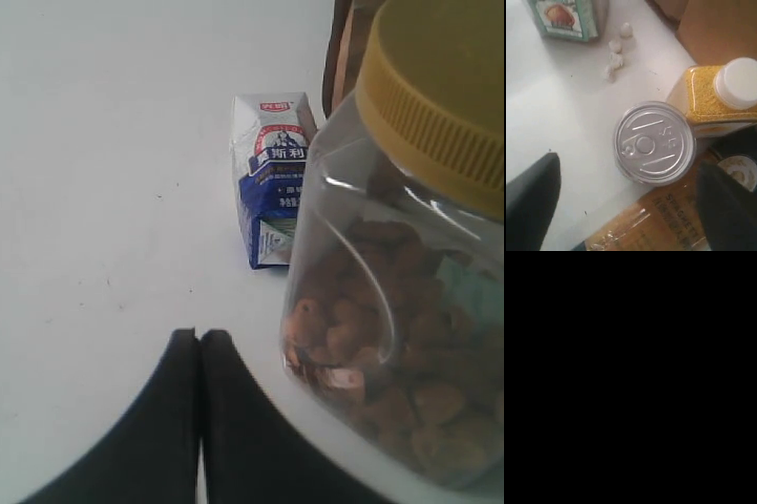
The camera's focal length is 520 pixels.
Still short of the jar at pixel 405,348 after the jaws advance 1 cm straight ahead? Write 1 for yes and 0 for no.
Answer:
1
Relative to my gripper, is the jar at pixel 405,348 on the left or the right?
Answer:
right
